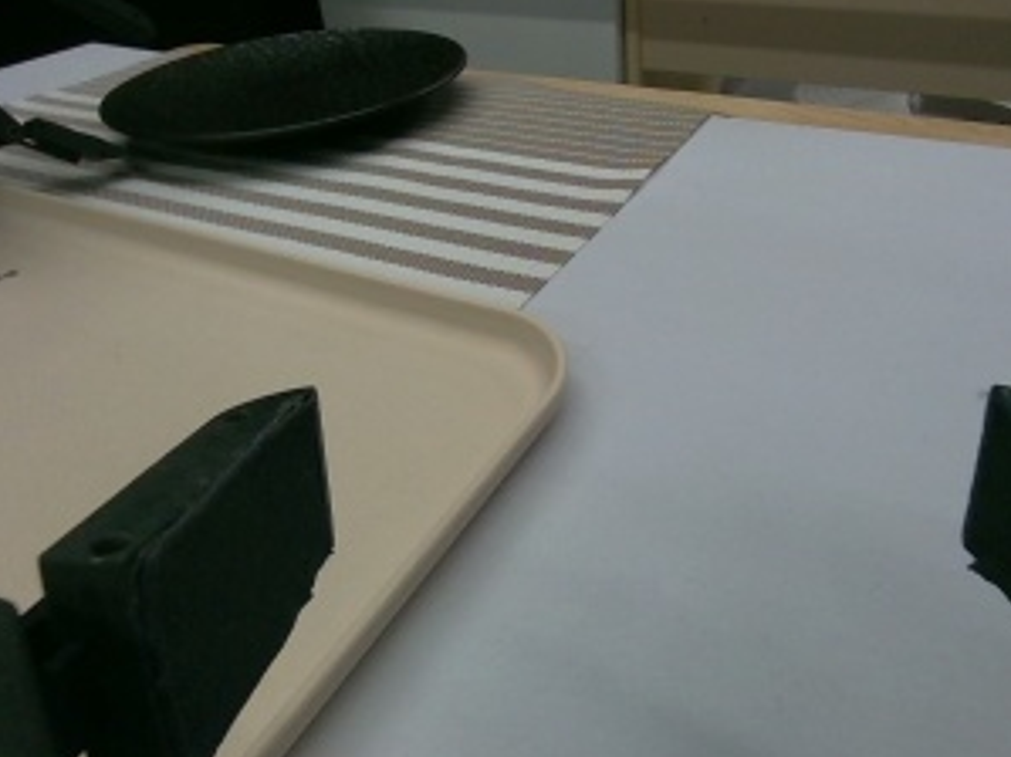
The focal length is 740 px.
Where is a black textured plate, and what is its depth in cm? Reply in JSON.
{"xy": [272, 89], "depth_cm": 45.3}
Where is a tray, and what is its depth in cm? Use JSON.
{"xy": [79, 326], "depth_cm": 26.1}
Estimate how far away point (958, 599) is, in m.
0.160
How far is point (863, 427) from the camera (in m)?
0.205
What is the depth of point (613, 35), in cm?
141.7
